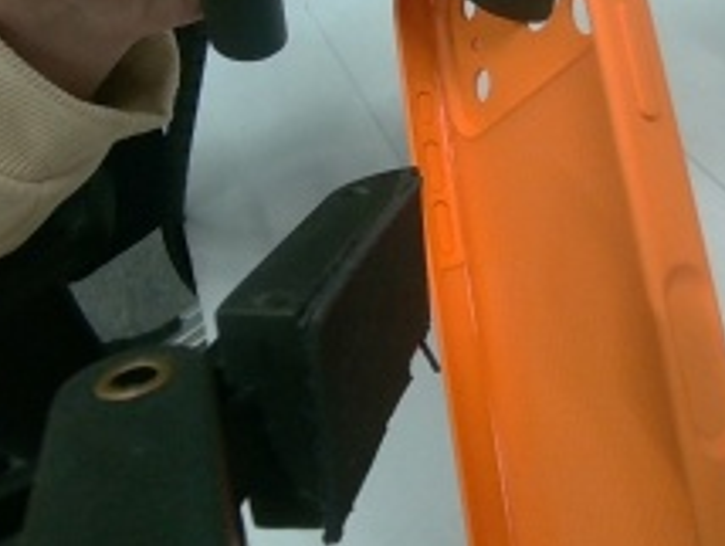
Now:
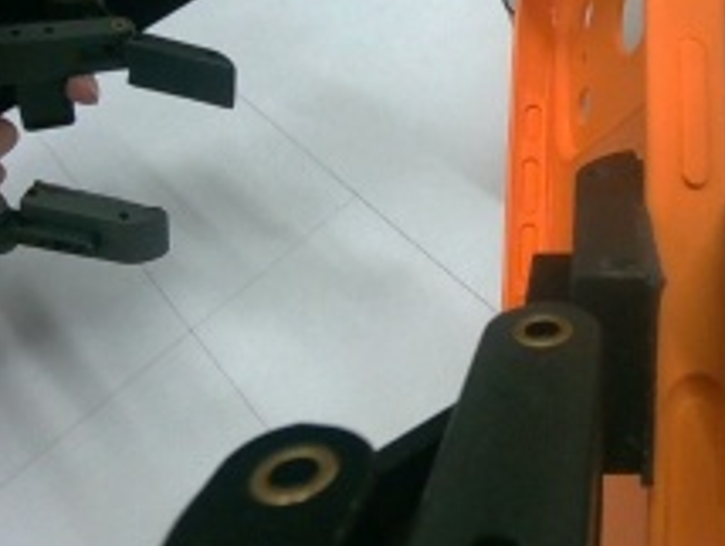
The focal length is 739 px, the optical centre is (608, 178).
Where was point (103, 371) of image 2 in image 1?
hidden
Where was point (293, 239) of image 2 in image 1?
hidden
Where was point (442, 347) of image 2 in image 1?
hidden
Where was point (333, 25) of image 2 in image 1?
out of view
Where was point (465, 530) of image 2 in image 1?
on the gripper
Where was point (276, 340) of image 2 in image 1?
hidden
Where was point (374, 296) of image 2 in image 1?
hidden
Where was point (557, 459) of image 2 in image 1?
on the gripper
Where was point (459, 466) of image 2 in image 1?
on the gripper
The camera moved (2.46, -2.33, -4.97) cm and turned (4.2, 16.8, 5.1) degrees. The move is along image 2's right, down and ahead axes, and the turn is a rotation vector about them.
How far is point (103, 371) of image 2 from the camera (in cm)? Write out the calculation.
Match in image 1: hidden, so can't triangulate
Depth by eye ≈ 31.8 cm
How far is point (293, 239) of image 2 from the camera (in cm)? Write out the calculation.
Match in image 1: hidden, so can't triangulate
Depth by eye ≈ 34.8 cm
